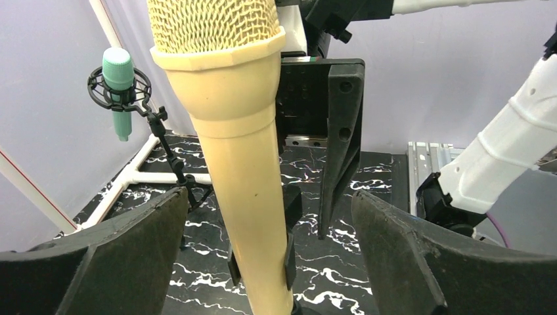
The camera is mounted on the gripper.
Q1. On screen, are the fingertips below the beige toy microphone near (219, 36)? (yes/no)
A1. Yes.

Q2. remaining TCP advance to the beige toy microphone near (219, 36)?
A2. It's 0.5 centimetres.

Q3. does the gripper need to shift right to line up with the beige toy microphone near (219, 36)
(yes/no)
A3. no

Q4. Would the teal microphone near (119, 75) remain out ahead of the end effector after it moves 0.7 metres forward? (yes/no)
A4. no

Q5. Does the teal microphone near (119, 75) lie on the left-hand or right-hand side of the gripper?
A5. My answer: left.

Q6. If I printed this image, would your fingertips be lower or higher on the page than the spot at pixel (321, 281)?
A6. In the image, the fingertips appear higher than the spot at pixel (321, 281).

